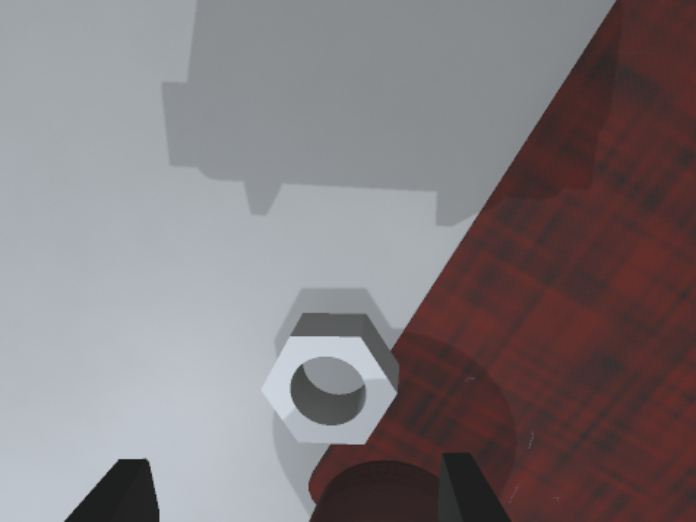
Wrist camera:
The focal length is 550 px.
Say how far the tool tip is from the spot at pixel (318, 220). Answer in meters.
~0.10 m
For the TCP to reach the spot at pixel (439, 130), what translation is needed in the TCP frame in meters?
0.04 m right, 0.05 m up, 0.09 m forward
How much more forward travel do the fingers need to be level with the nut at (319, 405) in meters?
~0.08 m
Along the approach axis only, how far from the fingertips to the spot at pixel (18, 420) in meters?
~0.10 m
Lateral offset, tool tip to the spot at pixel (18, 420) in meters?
0.12 m left
